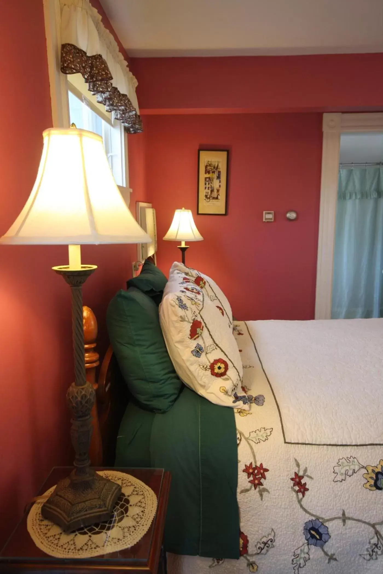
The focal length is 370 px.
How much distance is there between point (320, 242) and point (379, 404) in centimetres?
208

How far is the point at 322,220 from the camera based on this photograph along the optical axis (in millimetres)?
3119

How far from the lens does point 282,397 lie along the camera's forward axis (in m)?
1.34

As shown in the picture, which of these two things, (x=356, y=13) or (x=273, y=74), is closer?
(x=356, y=13)

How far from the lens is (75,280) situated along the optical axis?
0.78 metres

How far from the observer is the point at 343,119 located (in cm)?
297

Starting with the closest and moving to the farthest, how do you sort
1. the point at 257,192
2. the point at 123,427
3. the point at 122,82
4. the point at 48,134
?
the point at 48,134, the point at 123,427, the point at 122,82, the point at 257,192

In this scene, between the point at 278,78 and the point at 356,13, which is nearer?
the point at 356,13

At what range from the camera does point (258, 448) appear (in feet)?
3.71

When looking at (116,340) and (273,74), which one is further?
(273,74)

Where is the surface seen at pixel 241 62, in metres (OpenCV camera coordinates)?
(0.33, -1.45, 2.36)

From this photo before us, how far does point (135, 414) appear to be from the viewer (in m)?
1.28

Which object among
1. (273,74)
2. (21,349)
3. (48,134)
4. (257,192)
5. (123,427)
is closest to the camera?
(48,134)

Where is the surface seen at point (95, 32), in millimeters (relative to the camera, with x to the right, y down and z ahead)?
(-363, -961, 1376)

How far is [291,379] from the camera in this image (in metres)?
1.48

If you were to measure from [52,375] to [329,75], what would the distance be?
246cm

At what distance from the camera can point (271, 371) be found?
156 cm

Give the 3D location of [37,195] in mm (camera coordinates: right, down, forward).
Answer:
(-310, -184, 732)

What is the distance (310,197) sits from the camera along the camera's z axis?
10.2ft

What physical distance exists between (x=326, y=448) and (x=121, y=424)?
68 centimetres

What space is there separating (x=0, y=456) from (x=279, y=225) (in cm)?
278

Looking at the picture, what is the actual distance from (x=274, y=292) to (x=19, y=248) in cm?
263

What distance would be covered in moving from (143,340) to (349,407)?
75 cm
